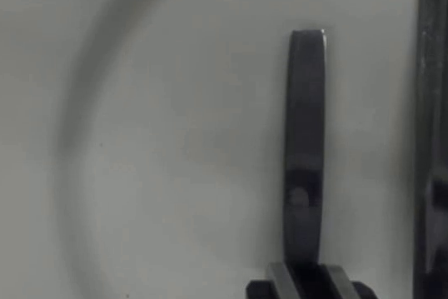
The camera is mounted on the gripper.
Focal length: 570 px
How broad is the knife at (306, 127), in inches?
0.5
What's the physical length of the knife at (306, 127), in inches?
2.8
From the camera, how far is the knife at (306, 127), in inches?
6.7
